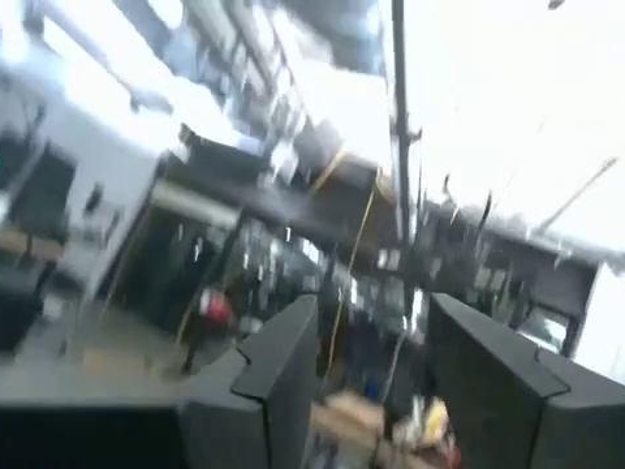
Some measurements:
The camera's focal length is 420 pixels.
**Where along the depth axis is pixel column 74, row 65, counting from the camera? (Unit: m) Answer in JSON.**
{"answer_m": 3.80}

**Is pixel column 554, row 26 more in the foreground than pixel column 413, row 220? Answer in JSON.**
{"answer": true}

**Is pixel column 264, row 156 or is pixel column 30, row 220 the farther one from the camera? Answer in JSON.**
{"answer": "pixel column 264, row 156"}

